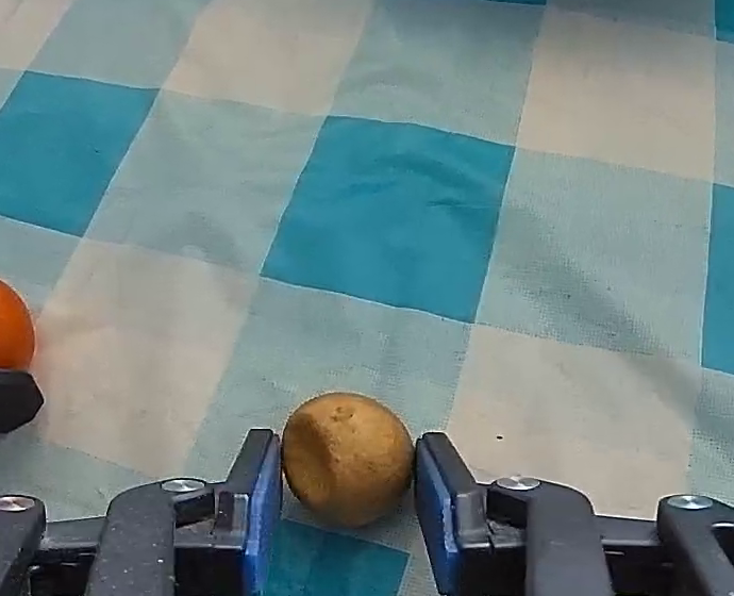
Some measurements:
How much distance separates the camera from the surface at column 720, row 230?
Around 19.6 cm
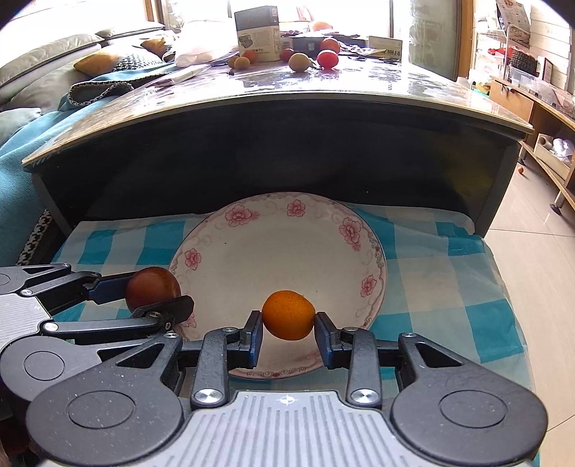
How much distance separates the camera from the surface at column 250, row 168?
Around 25.4 cm
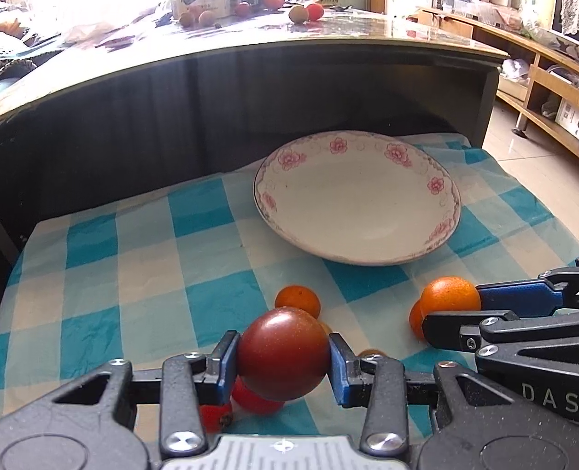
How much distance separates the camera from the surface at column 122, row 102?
Around 26.2 cm
